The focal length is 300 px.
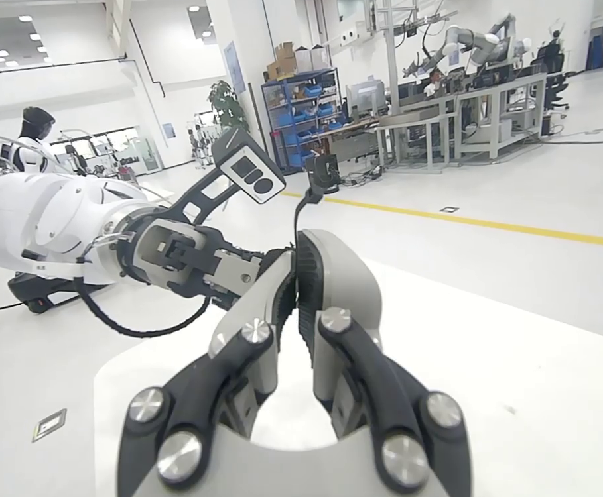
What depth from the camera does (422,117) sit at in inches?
142.59

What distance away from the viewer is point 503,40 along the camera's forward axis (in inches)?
126.91

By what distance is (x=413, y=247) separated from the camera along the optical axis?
2119 millimetres

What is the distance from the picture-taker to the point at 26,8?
17.519ft

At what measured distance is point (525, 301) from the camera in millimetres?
1421

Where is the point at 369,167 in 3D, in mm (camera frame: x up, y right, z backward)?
(1141, 953, -4190)

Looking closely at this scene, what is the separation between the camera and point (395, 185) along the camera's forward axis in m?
3.48

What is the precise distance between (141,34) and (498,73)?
21.915 ft

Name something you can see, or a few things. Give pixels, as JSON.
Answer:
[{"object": "thin black plastic zip tie", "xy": [313, 196]}]

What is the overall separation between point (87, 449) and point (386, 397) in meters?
1.66

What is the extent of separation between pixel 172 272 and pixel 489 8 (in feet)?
24.38

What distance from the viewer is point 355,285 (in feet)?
0.32

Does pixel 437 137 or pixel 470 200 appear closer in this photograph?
pixel 470 200

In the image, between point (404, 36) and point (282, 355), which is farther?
point (404, 36)

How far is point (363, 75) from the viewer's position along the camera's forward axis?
5.63 m

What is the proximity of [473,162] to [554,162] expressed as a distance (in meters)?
0.77

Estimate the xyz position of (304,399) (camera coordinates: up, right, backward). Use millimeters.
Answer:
(-204, 3, -395)

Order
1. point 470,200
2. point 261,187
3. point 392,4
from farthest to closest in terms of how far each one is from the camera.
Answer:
point 392,4
point 470,200
point 261,187
